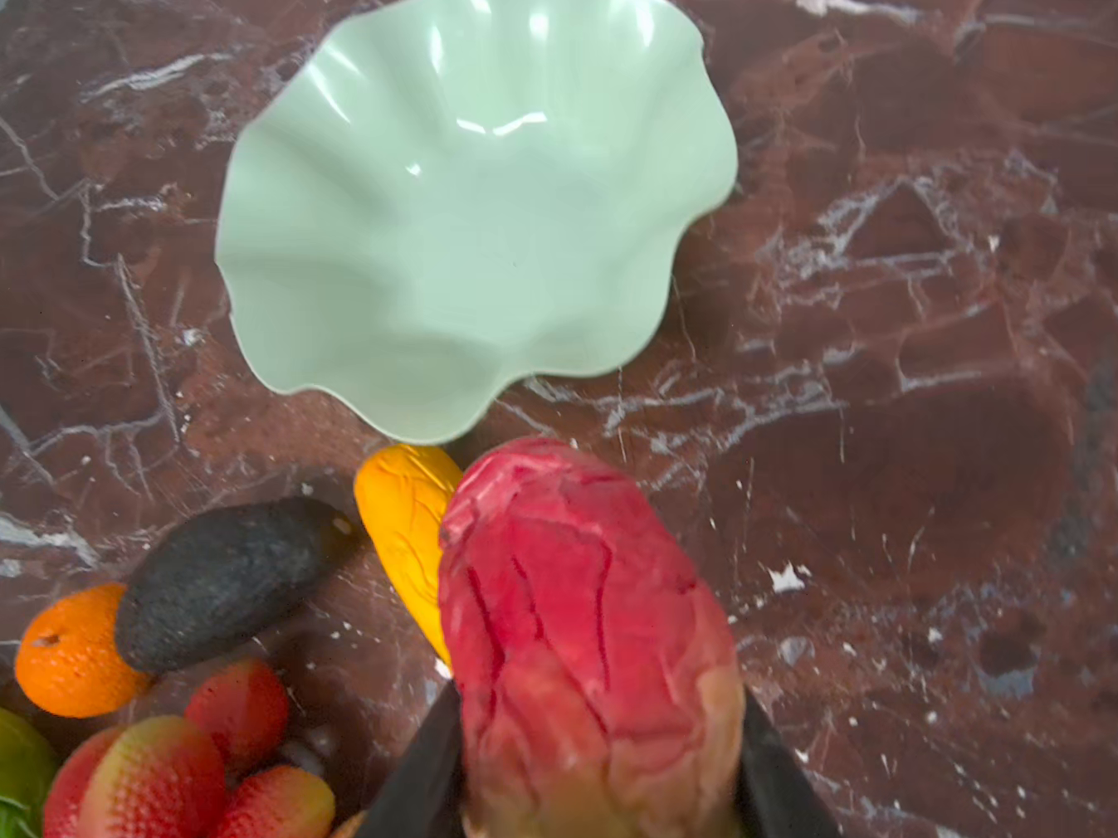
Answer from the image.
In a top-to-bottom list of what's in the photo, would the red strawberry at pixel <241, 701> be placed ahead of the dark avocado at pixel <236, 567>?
no

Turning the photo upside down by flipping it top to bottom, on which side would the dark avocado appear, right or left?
left

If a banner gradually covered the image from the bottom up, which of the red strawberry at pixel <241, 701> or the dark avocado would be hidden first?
the red strawberry

